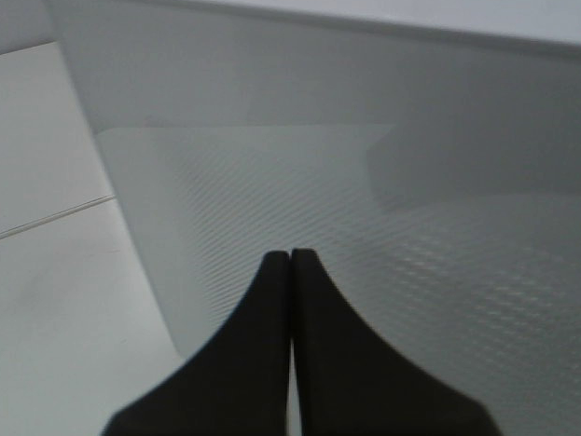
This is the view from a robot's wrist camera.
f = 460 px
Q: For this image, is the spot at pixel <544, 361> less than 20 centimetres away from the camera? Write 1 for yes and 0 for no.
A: 1
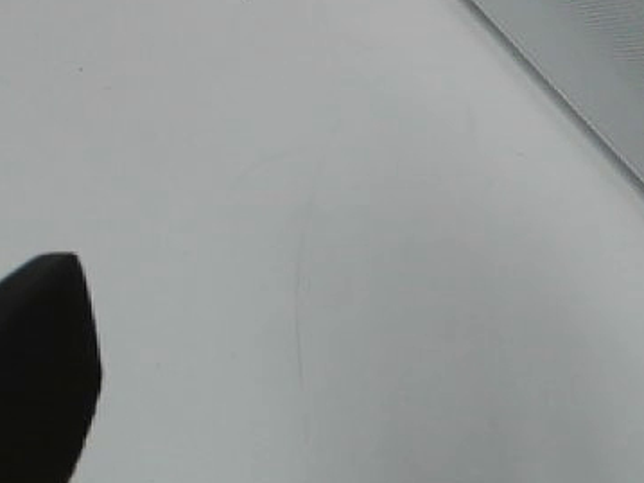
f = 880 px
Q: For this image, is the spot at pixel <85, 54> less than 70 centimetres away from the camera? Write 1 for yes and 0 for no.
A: 1
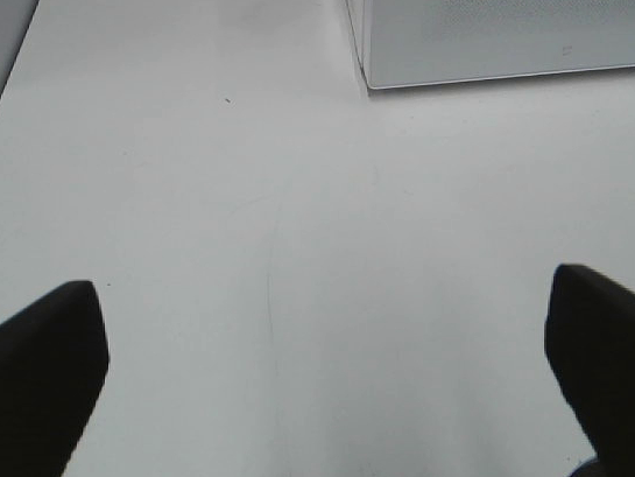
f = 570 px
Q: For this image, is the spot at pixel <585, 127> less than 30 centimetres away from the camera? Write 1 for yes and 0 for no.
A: 0
